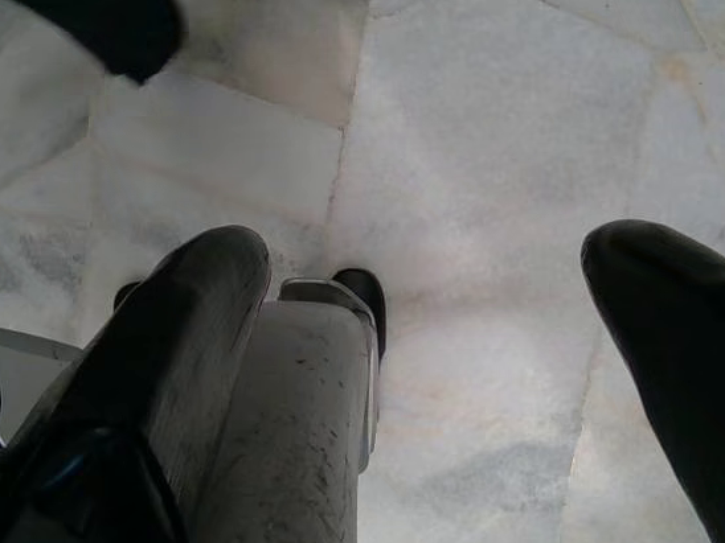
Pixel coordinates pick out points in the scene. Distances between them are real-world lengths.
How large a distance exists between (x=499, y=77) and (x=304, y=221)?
0.883 ft

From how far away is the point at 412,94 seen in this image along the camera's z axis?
1.951 ft

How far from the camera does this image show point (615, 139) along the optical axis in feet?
1.92

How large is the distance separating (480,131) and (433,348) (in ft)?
0.82

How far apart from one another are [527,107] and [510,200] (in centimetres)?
10.4

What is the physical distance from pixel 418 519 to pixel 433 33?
0.55 metres

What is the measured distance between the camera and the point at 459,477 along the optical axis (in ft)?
2.03

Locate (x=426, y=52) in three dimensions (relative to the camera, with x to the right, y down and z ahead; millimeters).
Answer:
(72, -245, 591)

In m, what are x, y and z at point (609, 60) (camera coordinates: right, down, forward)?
(0.271, -0.232, 0.580)

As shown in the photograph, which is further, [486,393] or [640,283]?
[486,393]

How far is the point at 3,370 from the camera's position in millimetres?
389

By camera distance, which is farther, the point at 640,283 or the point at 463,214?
the point at 463,214

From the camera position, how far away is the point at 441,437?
2.030 ft

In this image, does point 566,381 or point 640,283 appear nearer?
point 640,283

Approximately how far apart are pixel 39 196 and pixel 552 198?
59.8 cm

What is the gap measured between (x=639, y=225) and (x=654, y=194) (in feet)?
1.87

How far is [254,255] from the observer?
0.10m

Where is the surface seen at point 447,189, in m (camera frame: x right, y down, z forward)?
(0.096, -0.092, 0.599)

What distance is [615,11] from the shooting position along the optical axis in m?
0.58

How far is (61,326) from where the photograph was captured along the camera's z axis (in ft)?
2.10

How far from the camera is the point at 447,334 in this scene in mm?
610
